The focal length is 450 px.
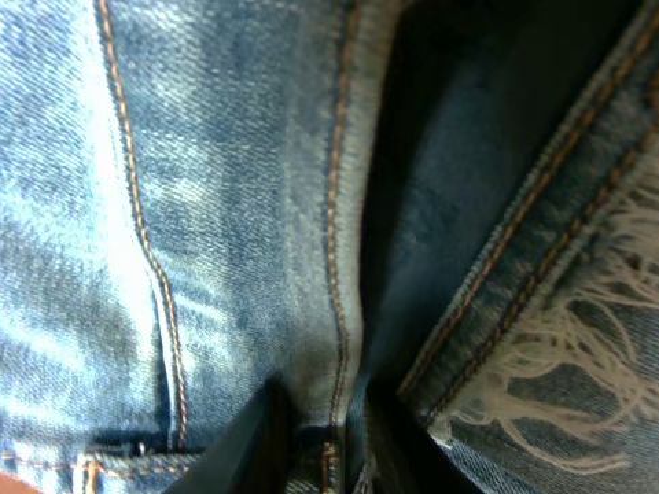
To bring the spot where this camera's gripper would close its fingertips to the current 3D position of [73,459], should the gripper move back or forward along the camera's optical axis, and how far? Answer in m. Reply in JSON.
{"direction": "forward", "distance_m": 0.023}

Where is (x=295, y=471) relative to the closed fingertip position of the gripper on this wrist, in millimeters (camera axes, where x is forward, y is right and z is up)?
(2, -6, -14)

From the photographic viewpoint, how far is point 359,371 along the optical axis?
9.3cm

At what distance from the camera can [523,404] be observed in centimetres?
9.3

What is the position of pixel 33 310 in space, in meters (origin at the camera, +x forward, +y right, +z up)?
(0.105, -0.071, -0.015)

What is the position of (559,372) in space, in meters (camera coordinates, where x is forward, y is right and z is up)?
(0.090, 0.046, -0.025)

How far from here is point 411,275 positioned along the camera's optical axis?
0.089 metres

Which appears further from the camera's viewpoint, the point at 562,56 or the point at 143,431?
the point at 143,431

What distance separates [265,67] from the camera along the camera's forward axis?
7.5 centimetres

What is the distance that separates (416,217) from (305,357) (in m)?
0.036

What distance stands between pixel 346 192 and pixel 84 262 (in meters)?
0.063

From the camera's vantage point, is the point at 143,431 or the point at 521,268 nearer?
the point at 521,268

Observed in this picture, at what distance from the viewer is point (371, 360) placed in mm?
93

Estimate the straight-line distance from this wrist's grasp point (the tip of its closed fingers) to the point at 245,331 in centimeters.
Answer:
2.4

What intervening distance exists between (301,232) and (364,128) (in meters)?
0.022

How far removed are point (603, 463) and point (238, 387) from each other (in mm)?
78

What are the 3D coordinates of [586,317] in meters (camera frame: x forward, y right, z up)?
(0.086, 0.050, -0.014)

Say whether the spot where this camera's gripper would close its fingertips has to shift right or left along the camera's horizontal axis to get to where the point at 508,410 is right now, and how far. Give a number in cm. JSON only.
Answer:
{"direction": "right", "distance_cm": 3.9}

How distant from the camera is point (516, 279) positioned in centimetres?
8.5

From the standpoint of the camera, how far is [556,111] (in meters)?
0.076

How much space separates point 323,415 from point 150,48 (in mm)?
79

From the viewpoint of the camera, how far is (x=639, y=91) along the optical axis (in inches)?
2.86

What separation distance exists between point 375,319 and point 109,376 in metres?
0.067

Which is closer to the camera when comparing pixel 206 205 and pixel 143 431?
pixel 206 205

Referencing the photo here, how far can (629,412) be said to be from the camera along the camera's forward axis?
0.292 feet
